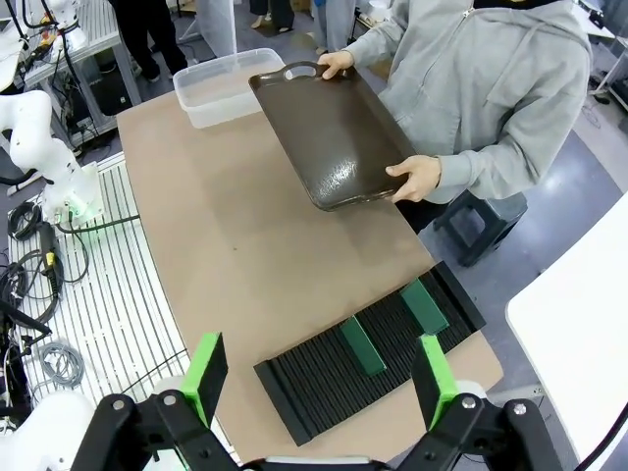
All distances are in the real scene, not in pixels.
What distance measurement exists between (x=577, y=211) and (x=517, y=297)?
1928 millimetres

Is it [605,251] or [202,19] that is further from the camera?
[202,19]

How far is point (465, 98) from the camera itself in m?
0.640

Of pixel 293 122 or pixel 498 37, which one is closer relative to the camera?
pixel 498 37

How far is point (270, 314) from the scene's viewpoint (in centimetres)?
73.3

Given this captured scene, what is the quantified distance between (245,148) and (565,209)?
7.494ft

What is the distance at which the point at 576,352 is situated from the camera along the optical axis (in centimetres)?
73.4

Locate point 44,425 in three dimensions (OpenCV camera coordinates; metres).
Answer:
(-0.407, 0.273, 0.366)

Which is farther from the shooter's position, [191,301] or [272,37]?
[272,37]

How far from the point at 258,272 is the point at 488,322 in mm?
1414

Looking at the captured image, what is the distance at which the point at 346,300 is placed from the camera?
29.87 inches

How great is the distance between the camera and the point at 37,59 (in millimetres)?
1290

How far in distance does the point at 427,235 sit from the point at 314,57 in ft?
5.230

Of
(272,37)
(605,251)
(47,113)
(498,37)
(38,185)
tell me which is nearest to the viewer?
(498,37)

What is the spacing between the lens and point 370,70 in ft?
7.886

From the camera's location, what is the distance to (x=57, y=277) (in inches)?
33.00

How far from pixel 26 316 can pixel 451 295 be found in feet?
3.362

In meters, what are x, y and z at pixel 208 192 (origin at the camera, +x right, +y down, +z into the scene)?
(-0.265, -0.132, 0.855)

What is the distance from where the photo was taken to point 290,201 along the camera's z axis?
86.0 cm

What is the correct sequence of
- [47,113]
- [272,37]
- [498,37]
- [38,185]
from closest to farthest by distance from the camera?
1. [498,37]
2. [47,113]
3. [38,185]
4. [272,37]

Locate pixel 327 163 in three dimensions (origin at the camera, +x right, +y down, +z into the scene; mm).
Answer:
(28, -165, 699)

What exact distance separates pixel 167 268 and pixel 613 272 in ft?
4.385

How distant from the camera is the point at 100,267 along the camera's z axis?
883mm
